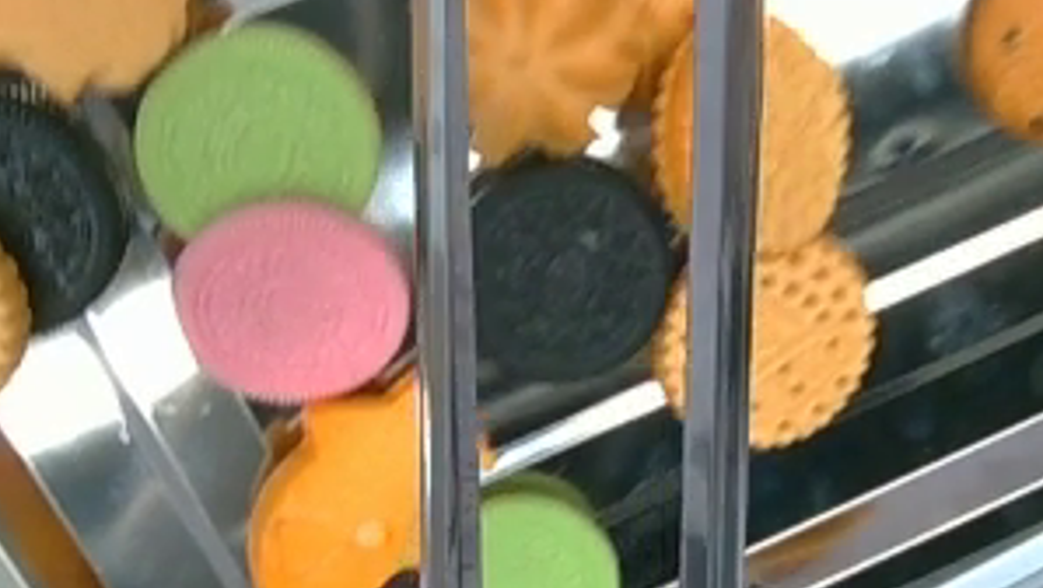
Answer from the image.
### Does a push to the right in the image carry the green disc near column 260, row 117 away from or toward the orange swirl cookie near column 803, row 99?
Toward

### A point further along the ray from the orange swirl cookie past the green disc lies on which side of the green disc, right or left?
Left

